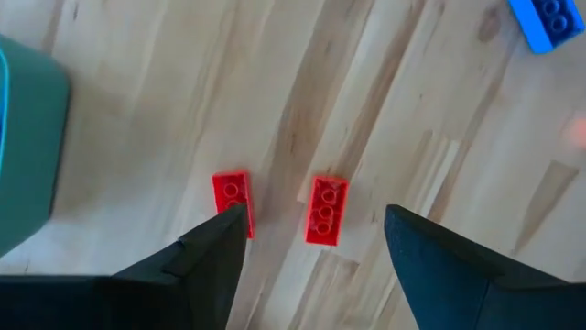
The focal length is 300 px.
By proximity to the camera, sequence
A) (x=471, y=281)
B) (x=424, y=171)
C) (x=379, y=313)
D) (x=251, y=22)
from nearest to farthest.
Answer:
(x=471, y=281) < (x=251, y=22) < (x=424, y=171) < (x=379, y=313)

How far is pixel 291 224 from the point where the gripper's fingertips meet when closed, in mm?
202

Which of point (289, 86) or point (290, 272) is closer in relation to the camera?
point (289, 86)

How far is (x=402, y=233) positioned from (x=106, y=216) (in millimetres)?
310

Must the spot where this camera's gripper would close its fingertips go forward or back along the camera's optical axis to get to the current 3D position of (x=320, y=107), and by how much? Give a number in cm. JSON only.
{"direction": "forward", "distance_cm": 17.9}

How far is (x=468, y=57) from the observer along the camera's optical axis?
0.28 metres

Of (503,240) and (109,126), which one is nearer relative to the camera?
(109,126)

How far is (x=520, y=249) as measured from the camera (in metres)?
0.32

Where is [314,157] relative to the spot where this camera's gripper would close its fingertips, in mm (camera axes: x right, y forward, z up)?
(9, 187, 30)

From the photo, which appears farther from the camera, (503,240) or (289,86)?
(503,240)

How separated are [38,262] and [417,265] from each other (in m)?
0.38

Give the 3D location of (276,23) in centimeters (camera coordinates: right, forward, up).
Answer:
(-1.8, 27.6, 13.5)

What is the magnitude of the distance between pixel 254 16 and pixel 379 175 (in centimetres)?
19.5

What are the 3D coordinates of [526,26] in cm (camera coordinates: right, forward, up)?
(21.2, 26.7, 12.9)

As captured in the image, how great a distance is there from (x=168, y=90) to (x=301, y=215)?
0.589 feet

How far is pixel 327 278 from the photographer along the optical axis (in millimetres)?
318

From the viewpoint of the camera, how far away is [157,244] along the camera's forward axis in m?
0.31

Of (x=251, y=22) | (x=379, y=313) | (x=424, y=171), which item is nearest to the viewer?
(x=251, y=22)

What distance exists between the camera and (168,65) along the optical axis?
0.919 feet

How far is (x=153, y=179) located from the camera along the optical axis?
0.30 m

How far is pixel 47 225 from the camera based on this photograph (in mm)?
302

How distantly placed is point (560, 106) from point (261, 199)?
31.3 cm

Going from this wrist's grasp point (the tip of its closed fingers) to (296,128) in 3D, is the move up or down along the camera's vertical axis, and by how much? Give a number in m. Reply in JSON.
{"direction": "up", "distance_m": 0.057}

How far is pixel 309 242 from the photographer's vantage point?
0.943 feet

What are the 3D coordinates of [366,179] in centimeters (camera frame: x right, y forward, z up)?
(7.3, 30.1, -1.2)

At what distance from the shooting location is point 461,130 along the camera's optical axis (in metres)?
0.29
